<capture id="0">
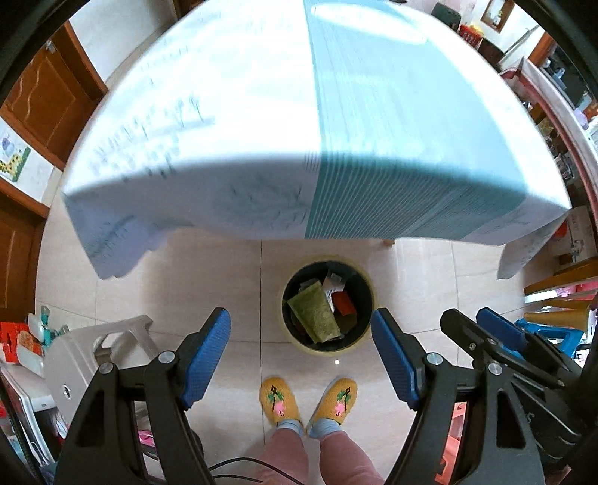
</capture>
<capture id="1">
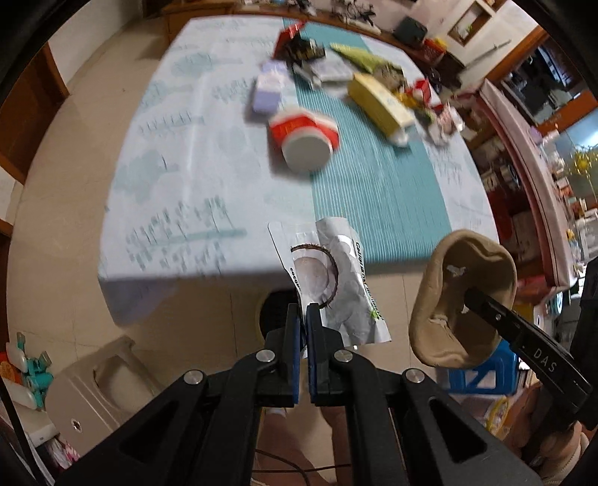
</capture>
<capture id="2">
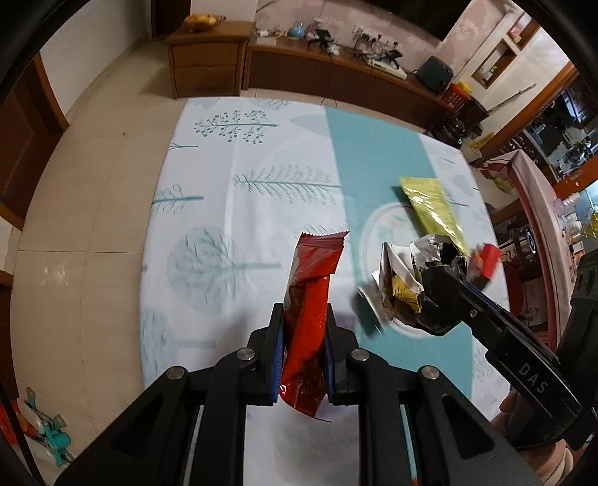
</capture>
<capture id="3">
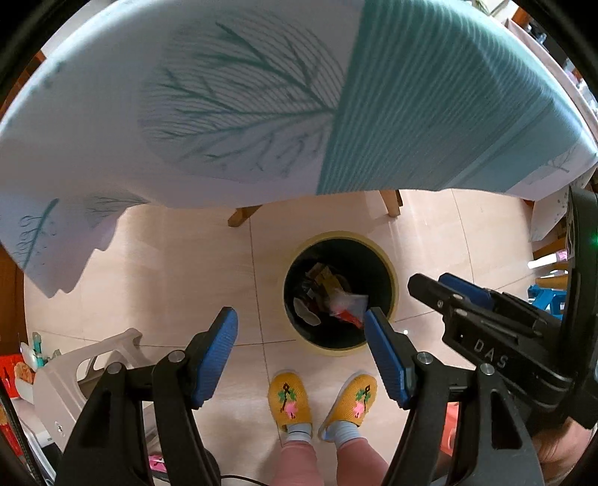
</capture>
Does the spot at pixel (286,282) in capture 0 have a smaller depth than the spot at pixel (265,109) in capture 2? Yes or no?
no
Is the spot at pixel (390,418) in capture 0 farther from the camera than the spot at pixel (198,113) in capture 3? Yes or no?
yes
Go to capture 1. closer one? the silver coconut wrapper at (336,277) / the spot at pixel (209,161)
silver coconut wrapper at (336,277)
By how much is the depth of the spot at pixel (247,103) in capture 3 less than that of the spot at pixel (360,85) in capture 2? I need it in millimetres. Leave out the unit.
1165
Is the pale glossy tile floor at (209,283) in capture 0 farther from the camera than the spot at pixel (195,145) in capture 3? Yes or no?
yes
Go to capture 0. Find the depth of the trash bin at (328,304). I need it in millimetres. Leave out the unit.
577
